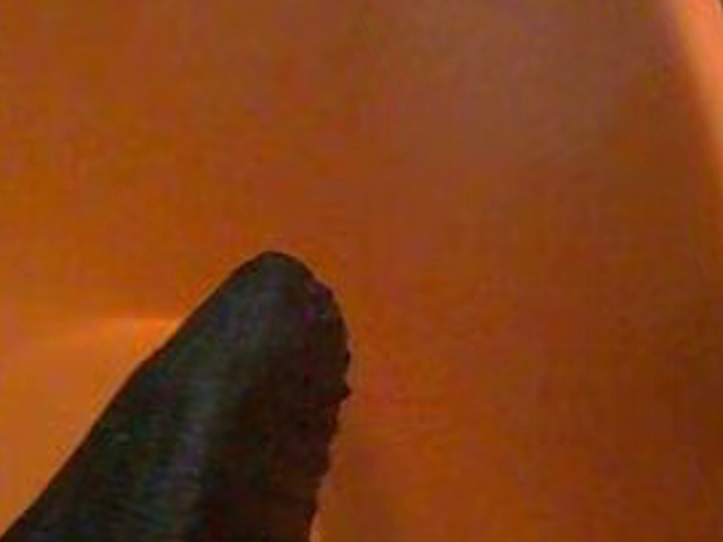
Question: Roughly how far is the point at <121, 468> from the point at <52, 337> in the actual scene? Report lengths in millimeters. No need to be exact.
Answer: 109

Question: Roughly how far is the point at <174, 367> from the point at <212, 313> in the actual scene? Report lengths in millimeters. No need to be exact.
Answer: 9

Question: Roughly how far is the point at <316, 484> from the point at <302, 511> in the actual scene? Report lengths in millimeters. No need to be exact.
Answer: 4

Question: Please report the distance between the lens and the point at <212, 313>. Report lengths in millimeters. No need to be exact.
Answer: 92

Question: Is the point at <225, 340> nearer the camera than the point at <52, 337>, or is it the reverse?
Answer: point at <225, 340>

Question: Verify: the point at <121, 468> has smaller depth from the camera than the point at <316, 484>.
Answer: Yes

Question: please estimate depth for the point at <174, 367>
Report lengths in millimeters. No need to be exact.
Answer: 84

